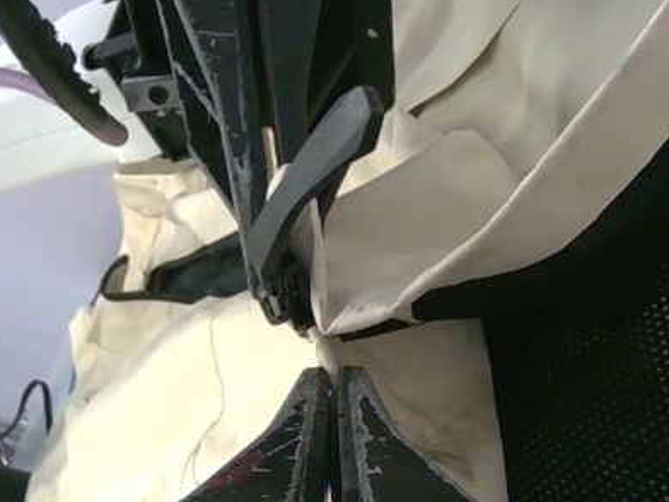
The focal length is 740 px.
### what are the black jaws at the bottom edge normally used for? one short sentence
They're used to grip and hold objects.

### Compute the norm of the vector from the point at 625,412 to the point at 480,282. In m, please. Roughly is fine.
Roughly 0.04 metres in a straight line.

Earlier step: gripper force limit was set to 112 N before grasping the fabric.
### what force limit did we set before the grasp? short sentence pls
The gripper force limit was set to 112 N.

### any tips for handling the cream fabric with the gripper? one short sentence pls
Pinch it firmly at an edge or fold and pull slowly so it doesn't snag or tear.

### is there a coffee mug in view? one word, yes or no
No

